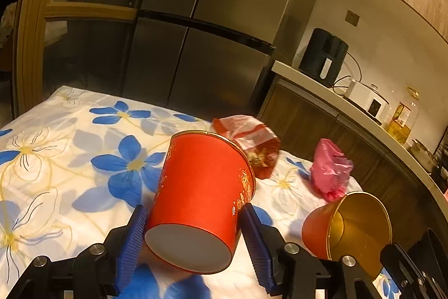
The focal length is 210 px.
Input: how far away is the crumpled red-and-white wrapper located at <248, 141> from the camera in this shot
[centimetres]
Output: 24.6 centimetres.
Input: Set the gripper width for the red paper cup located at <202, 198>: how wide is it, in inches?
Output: 1.9 inches.
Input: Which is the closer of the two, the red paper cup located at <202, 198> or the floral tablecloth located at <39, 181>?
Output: The red paper cup.
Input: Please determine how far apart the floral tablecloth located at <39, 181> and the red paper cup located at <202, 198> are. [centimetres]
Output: 16.3 centimetres.
